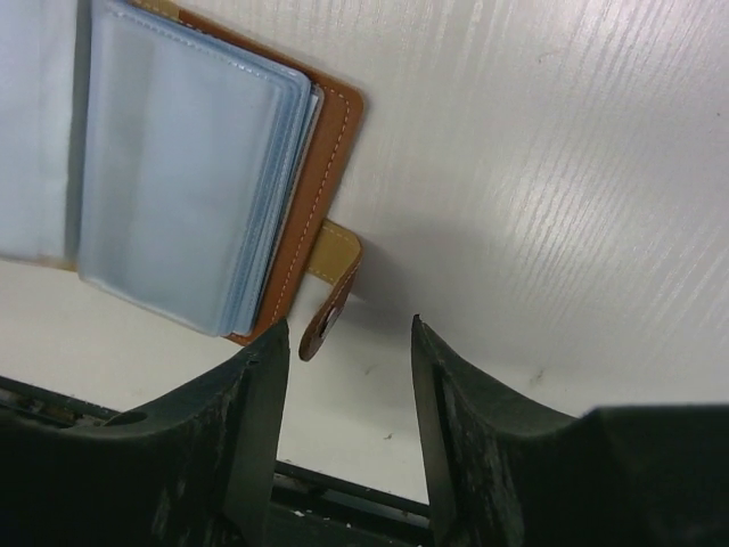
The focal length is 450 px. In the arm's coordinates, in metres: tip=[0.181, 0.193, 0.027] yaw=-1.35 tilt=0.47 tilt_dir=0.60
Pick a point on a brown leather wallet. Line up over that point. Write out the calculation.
Brown leather wallet: pixel (335, 245)
Where the gripper would land: (359, 311)
Error right in the image ≈ -0.006 m
Error up in the image ≈ 0.026 m
Image right, in the arm's axes = (cos(yaw), sin(yaw)) = (cos(-1.35), sin(-1.35)) = (0.219, -0.976)
Image up, in the arm's axes = (-sin(yaw), cos(yaw)) = (0.976, 0.219)
Move = error right × image right + error up × image up = -0.006 × (0.219, -0.976) + 0.026 × (0.976, 0.219) = (0.024, 0.012) m
New position = tip + move = (0.181, 0.193) + (0.024, 0.012) = (0.205, 0.205) m
Length of the move = √(0.024² + 0.012²) = 0.027 m
Already lined up (within 0.02 m)? 0.027 ≥ 0.02, so no
